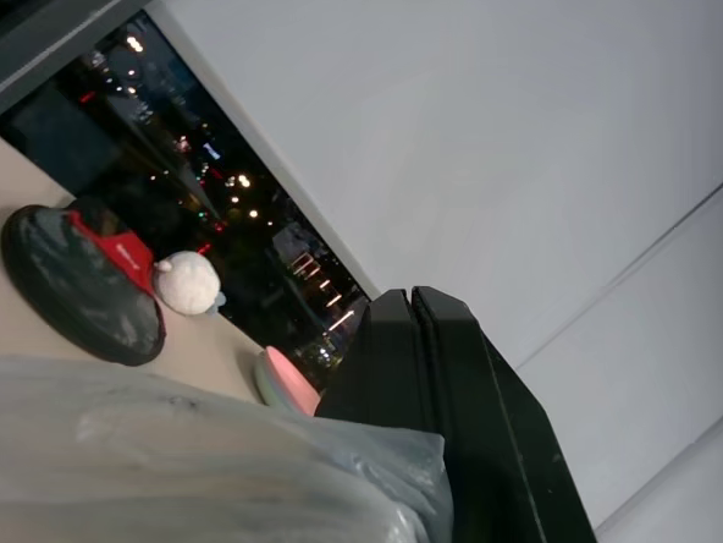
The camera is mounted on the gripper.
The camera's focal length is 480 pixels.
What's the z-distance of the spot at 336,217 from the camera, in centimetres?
Its depth is about 98.7 centimetres.
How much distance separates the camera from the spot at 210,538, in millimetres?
63 millimetres, roughly.
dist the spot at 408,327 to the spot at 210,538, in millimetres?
That's roughly 41 millimetres.
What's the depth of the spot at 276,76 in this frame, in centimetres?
Around 84.2 centimetres.
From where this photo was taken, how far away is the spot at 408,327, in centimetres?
It's roughly 7.9 centimetres from the lens.
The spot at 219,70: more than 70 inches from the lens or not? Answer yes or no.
no
